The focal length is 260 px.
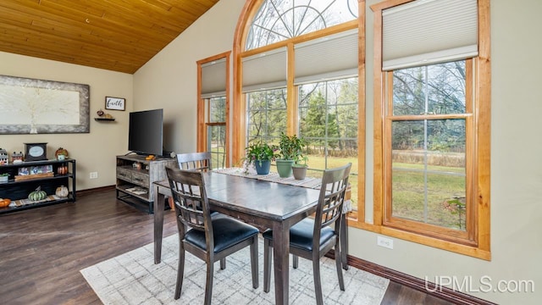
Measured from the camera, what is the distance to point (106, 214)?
376cm

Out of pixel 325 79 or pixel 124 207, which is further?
pixel 124 207

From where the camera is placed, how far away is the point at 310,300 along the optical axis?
189 cm

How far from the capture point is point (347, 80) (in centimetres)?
254

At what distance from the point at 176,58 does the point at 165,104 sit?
0.86 m

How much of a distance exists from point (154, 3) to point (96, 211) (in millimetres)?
3122

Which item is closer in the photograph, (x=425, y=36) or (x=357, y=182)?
(x=425, y=36)

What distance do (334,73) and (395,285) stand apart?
1966 millimetres

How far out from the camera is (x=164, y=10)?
3.64 metres

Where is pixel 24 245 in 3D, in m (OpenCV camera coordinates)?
(-2.62, 0.99, 2.74)

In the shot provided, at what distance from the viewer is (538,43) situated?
162 cm

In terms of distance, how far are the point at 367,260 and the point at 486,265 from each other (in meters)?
0.84

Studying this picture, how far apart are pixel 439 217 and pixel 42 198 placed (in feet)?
18.1

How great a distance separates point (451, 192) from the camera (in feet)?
6.69

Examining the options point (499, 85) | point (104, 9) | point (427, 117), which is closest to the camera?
point (499, 85)

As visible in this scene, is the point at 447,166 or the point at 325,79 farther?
the point at 325,79

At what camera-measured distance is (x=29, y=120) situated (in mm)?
4270

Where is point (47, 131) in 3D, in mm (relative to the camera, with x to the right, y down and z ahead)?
(-3854, -358, 4445)

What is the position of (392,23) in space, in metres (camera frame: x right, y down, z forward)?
(1.02, -1.09, 2.16)

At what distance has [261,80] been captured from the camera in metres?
3.25

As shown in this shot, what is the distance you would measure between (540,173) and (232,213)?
1.97m

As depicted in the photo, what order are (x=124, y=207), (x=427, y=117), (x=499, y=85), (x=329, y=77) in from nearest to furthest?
(x=499, y=85)
(x=427, y=117)
(x=329, y=77)
(x=124, y=207)

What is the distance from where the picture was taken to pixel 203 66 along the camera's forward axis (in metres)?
4.01
